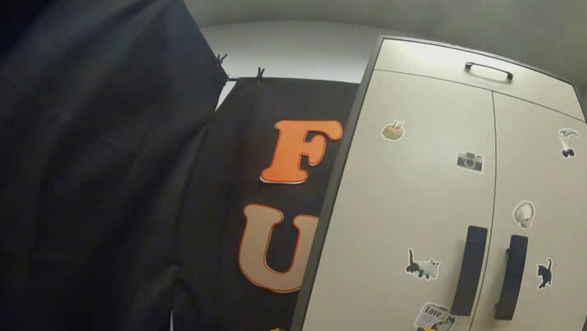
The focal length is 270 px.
depth from camera for the cabinet at <452, 252>
I need it in mm. Roughly 294 millimetres from the viewpoint.
How far off is the surface at <345, 140> from whoever took this picture? I need it in mm. About 434 millimetres.
Checking: how far is the surface at <448, 47> from my camera right now? I need it in mm. Roughly 477 millimetres.
What's the distance from my viewpoint to the surface at <532, 315>? I need it in mm. Depth: 194 millimetres.
Let me know whether the surface at <455, 199> is farther from the camera than 500 millimetres. no
Depth-wise, the surface at <246, 176> or the surface at <416, 269>: which comes first? The surface at <416, 269>, I think.
I want to know how far the cabinet at <452, 252> is from the surface at <532, 315>. I need it in mm. Around 185 millimetres, point to point.
What's the distance from my viewpoint to the surface at <425, 282>? I need it in mm. Around 288 millimetres.
